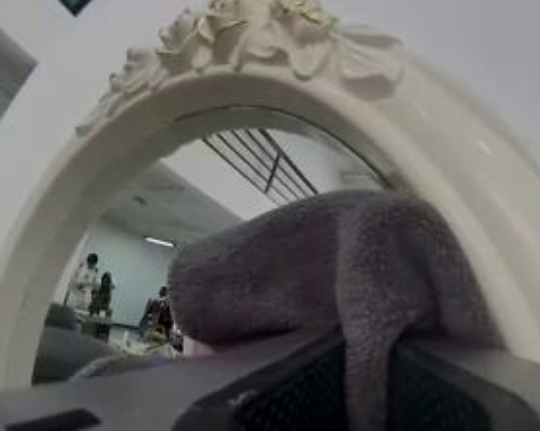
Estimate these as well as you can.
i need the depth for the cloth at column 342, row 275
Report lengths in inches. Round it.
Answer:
4
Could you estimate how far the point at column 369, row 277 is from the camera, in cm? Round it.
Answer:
9
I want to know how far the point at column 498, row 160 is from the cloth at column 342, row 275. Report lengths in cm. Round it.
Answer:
7
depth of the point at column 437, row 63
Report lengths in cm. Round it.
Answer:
10
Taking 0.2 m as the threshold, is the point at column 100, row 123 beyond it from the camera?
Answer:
Yes
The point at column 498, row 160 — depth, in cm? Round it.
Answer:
8
